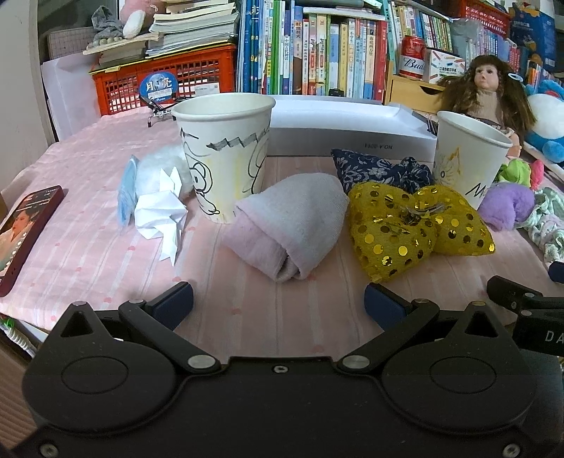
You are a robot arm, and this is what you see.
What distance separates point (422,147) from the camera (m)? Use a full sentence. The estimated depth of point (422,147) from the camera is 0.297 meters.
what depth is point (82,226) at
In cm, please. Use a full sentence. Along the camera's viewing axis, point (82,226) is 19.9 centimeters out.
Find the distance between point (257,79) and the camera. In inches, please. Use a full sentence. In this image, the depth of point (257,79) is roughly 21.7 inches.
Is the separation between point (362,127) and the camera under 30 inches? Yes.
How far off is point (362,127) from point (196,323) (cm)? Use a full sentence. distance from point (196,323) to point (362,127) is roughly 39.2 centimeters
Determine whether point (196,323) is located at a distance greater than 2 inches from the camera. Yes.
